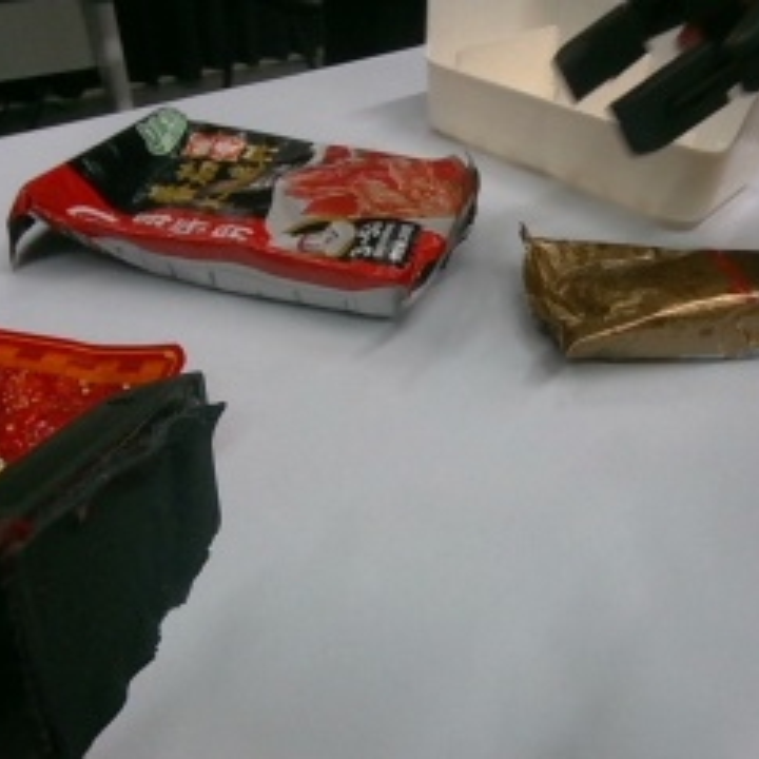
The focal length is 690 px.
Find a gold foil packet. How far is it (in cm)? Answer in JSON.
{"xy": [627, 302], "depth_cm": 30.4}
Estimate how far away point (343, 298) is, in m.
0.29
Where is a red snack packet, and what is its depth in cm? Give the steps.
Location: (248, 213)
Endpoints: (34, 178), (460, 239)
Span in pixels = sqrt((460 - 34)**2 + (239 - 178)**2) = 430 px
Actual span ~ 19.3 cm
Distance from the camera = focal length * actual span / span in pixels = 690 * 19.3 / 430 = 31.0 cm
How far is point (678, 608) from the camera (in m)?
0.21
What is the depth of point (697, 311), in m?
0.29
